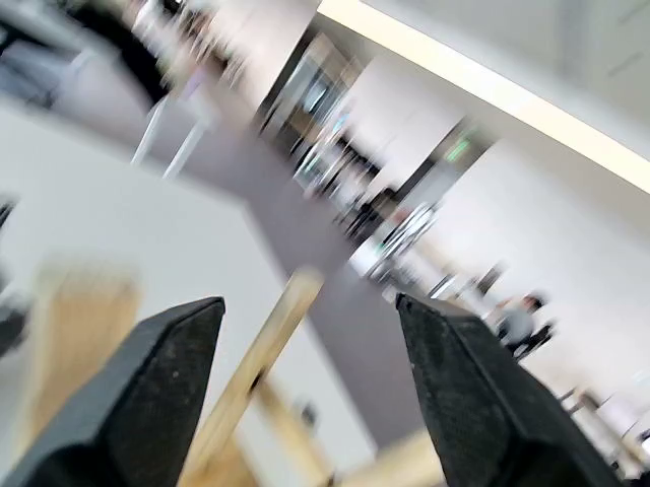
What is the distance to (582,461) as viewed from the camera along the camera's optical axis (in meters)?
0.049

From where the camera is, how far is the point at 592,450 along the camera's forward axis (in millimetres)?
52

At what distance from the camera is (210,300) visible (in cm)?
9.5

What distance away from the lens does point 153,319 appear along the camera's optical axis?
0.078 metres

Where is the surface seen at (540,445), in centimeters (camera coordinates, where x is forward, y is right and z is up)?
(5.3, 3.8, -3.0)

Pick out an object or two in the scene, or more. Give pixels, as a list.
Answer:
- stool leg [259, 371]

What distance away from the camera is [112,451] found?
49 mm

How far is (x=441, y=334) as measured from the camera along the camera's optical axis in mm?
73

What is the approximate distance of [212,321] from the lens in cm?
9.2

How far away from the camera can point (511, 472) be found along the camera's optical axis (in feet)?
0.190
